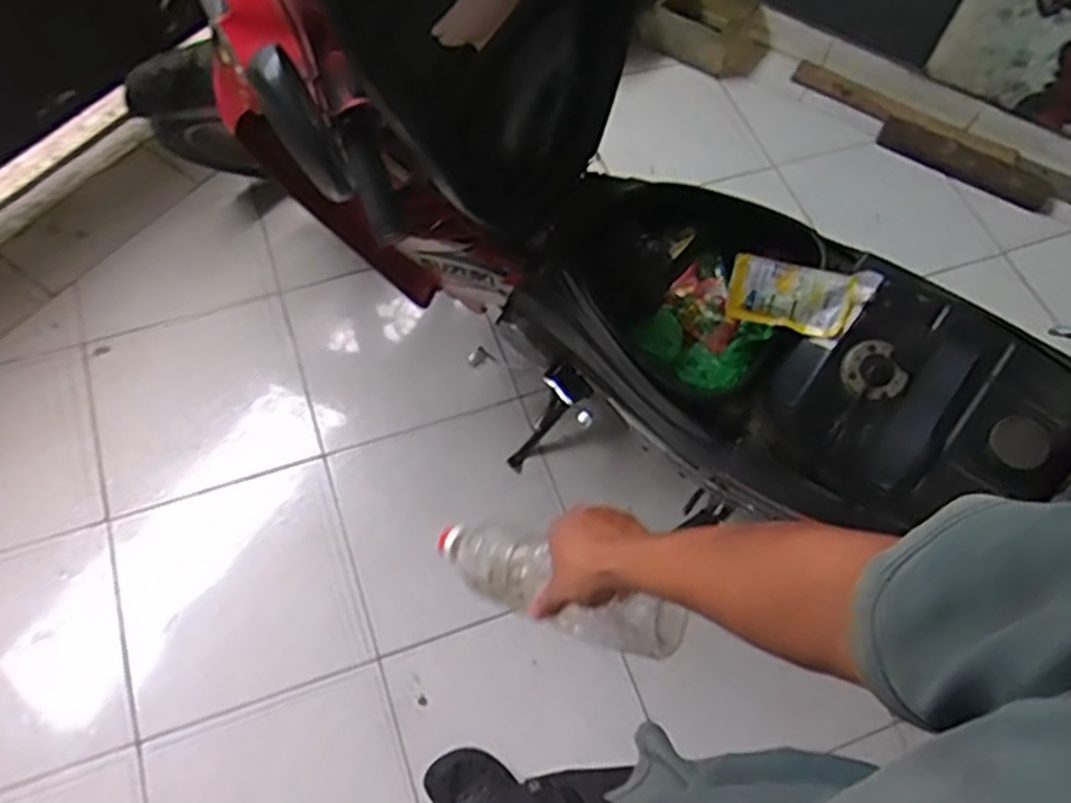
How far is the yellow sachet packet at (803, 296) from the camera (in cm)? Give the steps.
Endpoints: (728, 285), (857, 312)
Actual span ≈ 15.4 cm
Span in pixels = √((857 - 728)² + (312 - 285)²) = 132 px
Focal length ≈ 810 px
Distance from the camera = focal length × actual span / span in pixels = 810 × 15.4 / 132 = 94.5 cm
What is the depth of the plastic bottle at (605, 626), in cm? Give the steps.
Endpoints: (439, 535), (680, 645)
Actual span ≈ 24.9 cm
Span in pixels = √((680 - 439)² + (645 - 535)²) = 265 px
Distance from the camera = focal length × actual span / span in pixels = 810 × 24.9 / 265 = 76.1 cm
